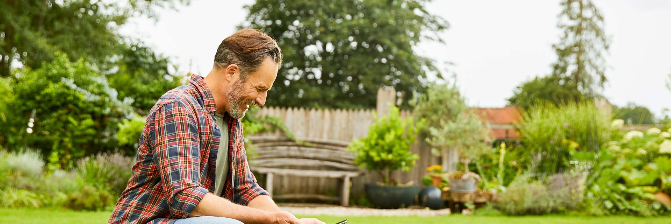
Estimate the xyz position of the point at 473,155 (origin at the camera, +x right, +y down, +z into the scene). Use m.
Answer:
(1.92, 0.61, 7.32)

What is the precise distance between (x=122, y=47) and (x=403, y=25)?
725 centimetres

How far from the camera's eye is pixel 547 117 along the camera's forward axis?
26.8 feet

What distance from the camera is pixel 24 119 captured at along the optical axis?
23.3 feet

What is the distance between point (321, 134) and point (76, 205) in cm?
406

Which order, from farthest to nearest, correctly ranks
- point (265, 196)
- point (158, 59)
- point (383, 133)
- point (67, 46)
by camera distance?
point (67, 46), point (158, 59), point (383, 133), point (265, 196)

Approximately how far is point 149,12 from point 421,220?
13.0 m

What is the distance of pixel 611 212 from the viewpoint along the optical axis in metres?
6.07

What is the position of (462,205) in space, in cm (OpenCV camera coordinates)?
(164, 121, 677)

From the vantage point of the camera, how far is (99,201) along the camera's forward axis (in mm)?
5285

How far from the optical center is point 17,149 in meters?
7.01

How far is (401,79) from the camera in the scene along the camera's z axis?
46.9 ft

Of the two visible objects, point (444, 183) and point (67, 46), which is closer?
point (444, 183)

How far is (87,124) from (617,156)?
719 cm

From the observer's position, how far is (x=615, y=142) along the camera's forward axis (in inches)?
293

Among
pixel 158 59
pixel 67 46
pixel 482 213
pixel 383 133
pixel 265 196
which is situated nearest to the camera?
pixel 265 196

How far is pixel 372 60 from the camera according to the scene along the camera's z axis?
14070 mm

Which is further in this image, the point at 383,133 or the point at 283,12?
the point at 283,12

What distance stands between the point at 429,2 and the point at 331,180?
29.6ft

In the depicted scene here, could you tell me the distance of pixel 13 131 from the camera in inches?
280

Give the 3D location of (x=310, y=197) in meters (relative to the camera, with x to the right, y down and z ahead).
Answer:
(-0.40, 1.37, 8.37)

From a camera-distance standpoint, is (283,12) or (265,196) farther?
(283,12)

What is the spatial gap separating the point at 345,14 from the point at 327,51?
3.90 feet
